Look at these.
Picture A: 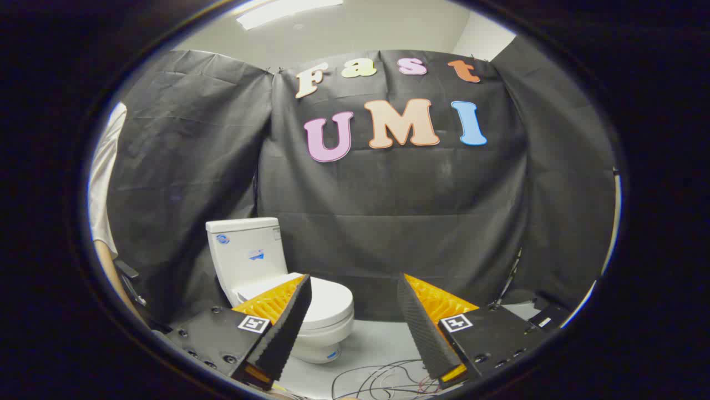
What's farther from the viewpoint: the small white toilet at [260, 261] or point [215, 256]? small white toilet at [260, 261]
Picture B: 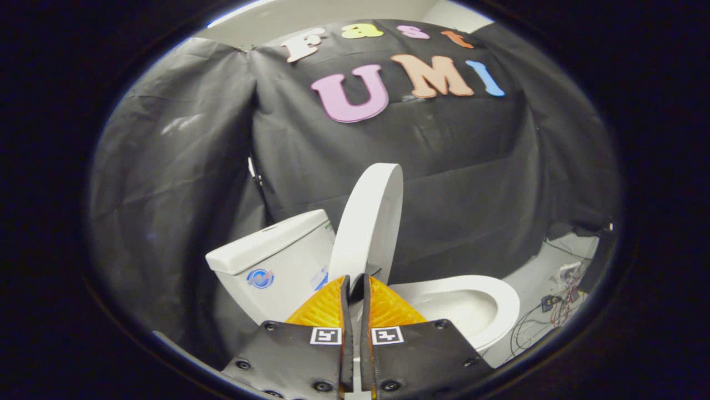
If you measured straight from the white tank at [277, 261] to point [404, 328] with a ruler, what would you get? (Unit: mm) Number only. 266
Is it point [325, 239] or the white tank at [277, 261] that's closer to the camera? white tank at [277, 261]
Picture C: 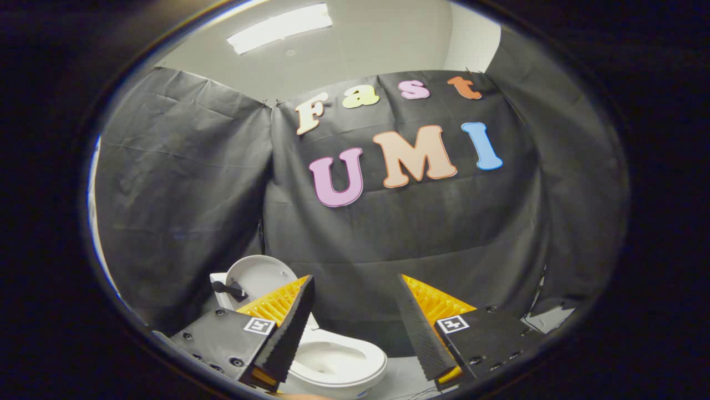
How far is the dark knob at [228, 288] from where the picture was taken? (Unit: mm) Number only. 387
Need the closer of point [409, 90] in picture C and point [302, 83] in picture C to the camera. point [409, 90] in picture C
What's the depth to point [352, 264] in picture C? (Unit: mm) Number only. 755
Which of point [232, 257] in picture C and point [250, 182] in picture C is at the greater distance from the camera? point [250, 182] in picture C
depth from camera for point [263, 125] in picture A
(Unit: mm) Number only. 922
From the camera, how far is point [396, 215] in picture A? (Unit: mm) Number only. 811
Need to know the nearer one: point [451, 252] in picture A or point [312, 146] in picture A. point [451, 252] in picture A
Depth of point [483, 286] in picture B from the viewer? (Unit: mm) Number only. 312
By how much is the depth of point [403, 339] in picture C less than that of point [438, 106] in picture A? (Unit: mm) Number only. 106
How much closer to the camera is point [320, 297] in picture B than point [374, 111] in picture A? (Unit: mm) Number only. 679
